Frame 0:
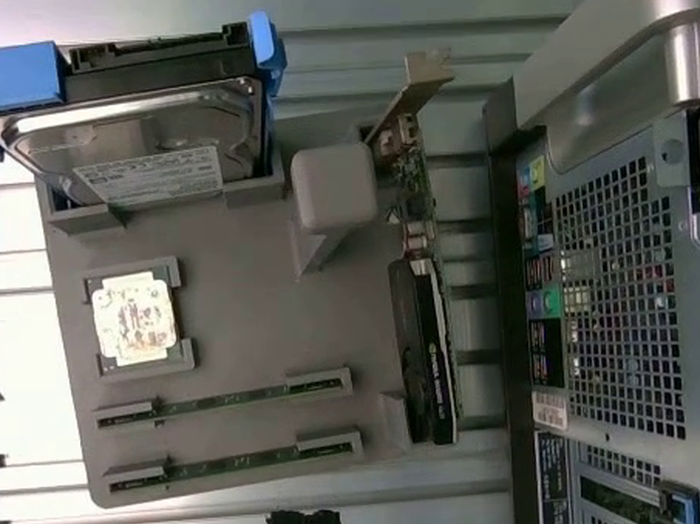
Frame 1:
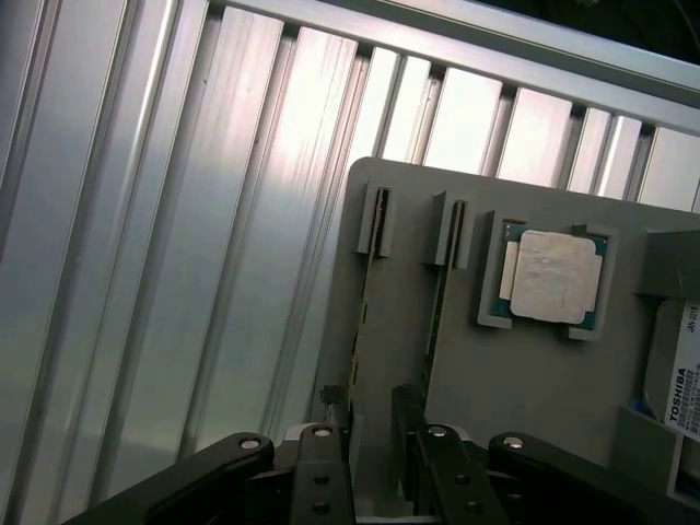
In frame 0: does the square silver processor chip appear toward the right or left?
left
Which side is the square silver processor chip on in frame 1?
right
